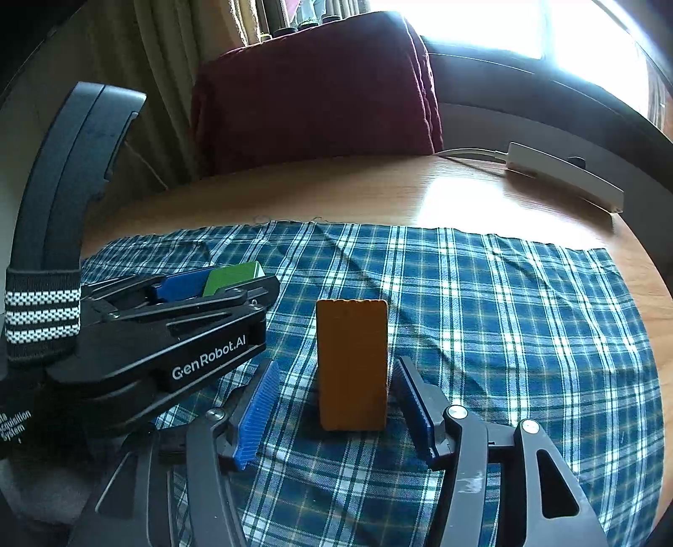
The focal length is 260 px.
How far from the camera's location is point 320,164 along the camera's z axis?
1.057 feet

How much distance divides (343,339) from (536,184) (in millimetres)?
340

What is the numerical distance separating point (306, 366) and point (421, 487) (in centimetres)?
8.4

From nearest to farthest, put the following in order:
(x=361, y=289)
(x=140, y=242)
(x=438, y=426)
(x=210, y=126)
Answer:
1. (x=438, y=426)
2. (x=361, y=289)
3. (x=140, y=242)
4. (x=210, y=126)

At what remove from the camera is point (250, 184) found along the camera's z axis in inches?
12.27

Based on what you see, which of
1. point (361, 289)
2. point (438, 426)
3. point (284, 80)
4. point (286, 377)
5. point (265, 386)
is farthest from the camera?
point (284, 80)

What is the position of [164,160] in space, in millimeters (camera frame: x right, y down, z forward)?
(-500, -387, 547)

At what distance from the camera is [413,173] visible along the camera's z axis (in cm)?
27.3

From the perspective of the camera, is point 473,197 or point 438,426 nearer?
point 438,426

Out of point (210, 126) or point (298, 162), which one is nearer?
point (298, 162)

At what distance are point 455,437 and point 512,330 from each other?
0.094 metres

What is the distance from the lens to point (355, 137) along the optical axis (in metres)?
0.335

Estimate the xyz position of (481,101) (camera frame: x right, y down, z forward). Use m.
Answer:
(0.293, -0.396, 0.359)

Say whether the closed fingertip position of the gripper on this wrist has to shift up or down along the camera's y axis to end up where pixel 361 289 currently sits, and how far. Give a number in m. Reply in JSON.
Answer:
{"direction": "up", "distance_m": 0.040}

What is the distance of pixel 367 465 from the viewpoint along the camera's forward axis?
9.7 cm

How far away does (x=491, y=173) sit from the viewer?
0.269 meters

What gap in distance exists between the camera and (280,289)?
0.570 ft

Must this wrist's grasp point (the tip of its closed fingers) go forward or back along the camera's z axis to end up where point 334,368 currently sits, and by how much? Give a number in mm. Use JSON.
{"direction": "back", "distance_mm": 25}

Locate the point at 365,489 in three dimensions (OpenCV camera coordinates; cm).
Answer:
(1.2, 8.5, 8.9)

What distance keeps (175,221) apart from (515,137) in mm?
641

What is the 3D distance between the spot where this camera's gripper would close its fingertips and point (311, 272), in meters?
0.076

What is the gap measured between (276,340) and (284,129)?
1.215ft

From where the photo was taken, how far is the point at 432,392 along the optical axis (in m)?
0.087

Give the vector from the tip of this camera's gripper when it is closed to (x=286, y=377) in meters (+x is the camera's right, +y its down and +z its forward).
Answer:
(-0.028, 0.007, 0.001)

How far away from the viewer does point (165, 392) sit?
64 mm

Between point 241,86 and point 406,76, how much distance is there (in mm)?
276

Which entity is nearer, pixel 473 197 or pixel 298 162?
pixel 473 197
